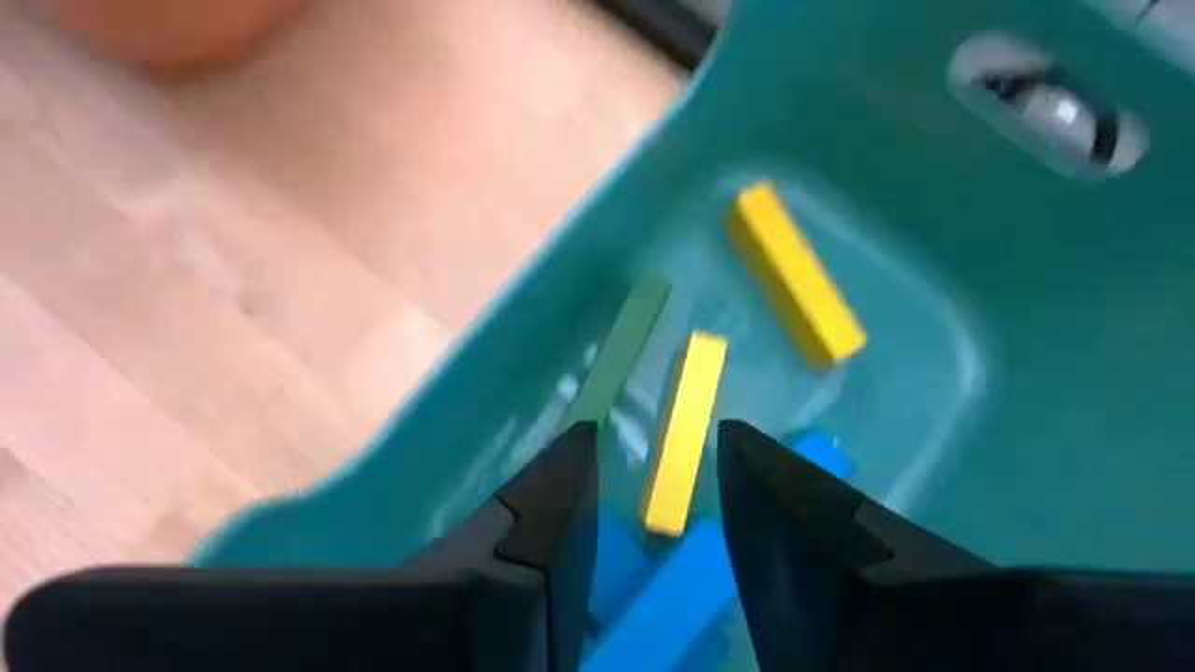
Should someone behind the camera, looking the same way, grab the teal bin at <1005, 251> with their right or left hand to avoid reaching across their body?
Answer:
right
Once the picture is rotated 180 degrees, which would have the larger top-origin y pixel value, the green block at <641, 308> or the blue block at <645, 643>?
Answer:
the green block
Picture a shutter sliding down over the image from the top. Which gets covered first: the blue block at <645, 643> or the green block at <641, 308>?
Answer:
the green block
